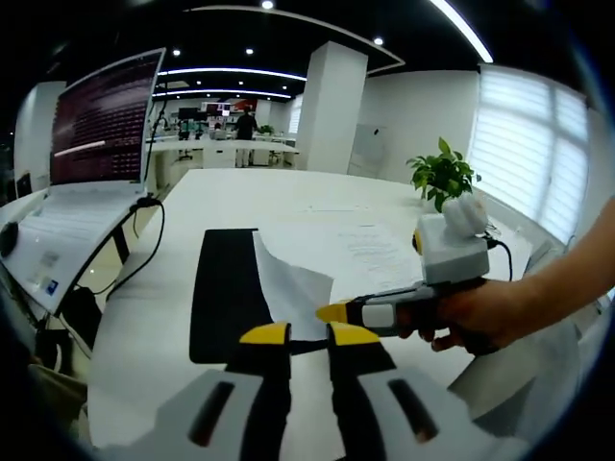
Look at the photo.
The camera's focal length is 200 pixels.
Estimate depth: the potted plant near (444, 178). Roughly is fine. Answer: roughly 0.78 metres
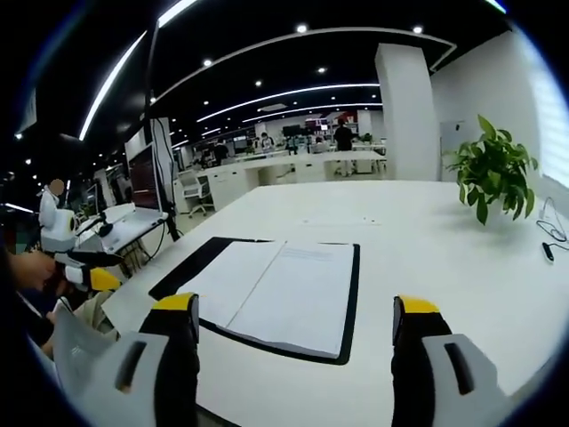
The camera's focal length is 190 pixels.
Estimate depth: the spot at (218, 341). Roughly is fine. Answer: roughly 0.25 metres
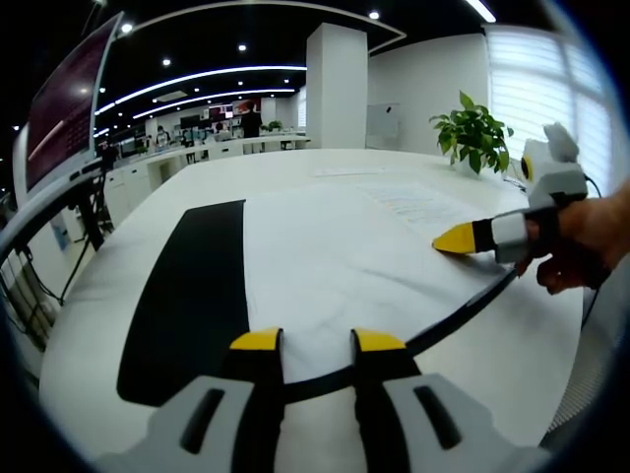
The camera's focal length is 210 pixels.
Estimate depth: the spot at (227, 144). Roughly is fine. Answer: roughly 1.93 metres
